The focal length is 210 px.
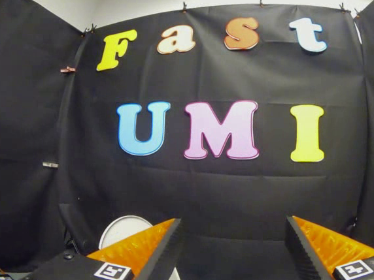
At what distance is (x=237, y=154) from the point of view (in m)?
0.949

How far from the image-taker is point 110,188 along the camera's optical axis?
1.155m

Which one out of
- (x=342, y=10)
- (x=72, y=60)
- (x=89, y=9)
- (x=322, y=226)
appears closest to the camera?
(x=322, y=226)

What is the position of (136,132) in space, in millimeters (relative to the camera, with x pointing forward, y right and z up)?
(1132, -275, 42)

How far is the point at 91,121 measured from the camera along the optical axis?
1.262m

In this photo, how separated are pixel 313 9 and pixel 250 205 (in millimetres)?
1448

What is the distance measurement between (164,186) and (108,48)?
1171mm

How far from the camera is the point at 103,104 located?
124.8 cm

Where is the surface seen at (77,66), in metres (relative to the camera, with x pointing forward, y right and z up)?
(1.432, -0.895, 0.626)

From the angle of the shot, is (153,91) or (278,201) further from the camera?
(153,91)

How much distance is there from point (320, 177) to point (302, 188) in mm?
109

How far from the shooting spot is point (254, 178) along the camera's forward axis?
2.992ft

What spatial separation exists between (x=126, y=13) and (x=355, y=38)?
2.167 meters

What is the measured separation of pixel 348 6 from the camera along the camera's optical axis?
0.920 meters

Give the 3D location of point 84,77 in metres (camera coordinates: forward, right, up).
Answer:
(1.366, -0.765, 0.491)

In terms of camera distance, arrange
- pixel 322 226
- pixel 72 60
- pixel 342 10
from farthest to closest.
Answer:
pixel 72 60, pixel 342 10, pixel 322 226

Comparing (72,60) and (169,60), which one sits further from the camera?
(72,60)

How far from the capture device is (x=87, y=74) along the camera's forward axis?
1.364 meters

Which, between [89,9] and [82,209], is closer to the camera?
[82,209]

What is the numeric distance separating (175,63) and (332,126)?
3.043 feet

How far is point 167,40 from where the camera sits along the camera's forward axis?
1.218 metres

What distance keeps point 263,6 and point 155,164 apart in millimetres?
1319

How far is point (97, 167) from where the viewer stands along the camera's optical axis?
3.936 feet
